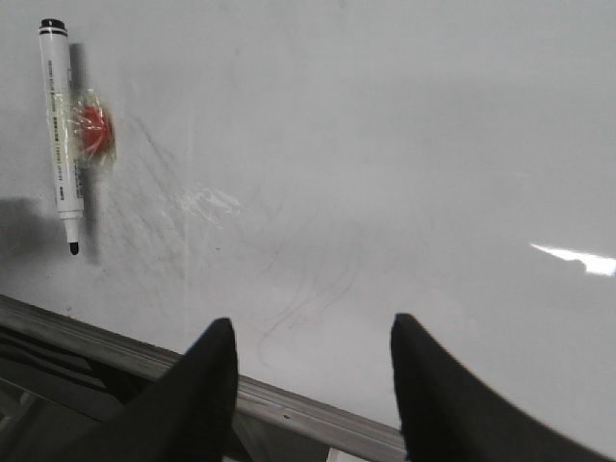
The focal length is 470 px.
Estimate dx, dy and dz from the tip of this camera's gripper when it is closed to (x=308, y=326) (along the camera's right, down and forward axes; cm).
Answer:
(-0.3, 2.6, 13.9)

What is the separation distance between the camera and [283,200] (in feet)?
0.84

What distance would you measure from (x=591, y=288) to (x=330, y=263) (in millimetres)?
119

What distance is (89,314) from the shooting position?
0.31m

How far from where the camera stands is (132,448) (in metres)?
0.06

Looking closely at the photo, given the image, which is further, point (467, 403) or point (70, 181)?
point (70, 181)

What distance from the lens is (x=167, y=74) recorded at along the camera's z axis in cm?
27.8

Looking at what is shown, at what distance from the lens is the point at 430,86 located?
22.5 centimetres

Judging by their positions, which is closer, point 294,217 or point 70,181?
point 294,217

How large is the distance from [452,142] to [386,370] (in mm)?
118

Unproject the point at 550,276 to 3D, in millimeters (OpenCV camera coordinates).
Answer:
(106, 25, 212)

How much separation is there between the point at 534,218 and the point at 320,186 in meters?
0.10

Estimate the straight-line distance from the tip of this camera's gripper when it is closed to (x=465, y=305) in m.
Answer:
0.13

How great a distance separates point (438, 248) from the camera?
0.23 meters

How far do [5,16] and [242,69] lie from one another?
188mm

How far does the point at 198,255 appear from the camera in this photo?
0.28 metres

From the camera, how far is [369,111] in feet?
0.78

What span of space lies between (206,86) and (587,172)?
198mm

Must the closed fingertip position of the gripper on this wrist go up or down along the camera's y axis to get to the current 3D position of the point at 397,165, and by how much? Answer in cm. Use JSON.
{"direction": "up", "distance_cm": 6.0}

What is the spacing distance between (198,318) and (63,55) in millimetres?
181

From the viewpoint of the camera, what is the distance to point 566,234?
209 millimetres

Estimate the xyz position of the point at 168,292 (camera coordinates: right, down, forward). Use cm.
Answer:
(-8.7, 4.3, 28.9)

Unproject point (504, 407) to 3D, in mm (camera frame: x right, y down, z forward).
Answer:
(30, 29, 74)

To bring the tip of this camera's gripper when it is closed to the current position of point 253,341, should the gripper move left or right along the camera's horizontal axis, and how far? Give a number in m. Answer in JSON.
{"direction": "left", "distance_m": 0.034}

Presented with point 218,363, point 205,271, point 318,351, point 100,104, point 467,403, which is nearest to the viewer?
point 467,403

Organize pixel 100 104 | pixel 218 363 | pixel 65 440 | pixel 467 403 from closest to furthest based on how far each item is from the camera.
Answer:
pixel 467 403 → pixel 218 363 → pixel 100 104 → pixel 65 440

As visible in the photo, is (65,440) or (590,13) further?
(65,440)
